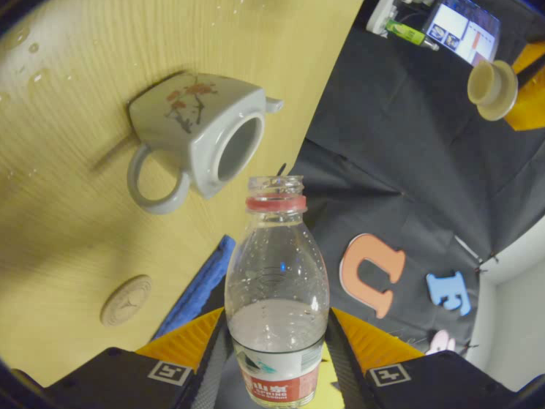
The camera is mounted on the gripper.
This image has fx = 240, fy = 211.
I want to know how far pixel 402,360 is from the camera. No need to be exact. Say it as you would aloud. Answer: Seven centimetres
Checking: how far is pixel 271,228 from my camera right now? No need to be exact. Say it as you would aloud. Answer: Eleven centimetres
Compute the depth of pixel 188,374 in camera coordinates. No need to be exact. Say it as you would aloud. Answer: Six centimetres
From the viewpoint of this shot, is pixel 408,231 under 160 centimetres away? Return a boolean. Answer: True
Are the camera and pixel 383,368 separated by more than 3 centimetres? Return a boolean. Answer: True
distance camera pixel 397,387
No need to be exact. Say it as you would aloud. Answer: Five centimetres
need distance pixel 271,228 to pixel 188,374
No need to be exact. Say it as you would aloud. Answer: Eight centimetres
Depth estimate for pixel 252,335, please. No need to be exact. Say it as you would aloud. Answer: Ten centimetres
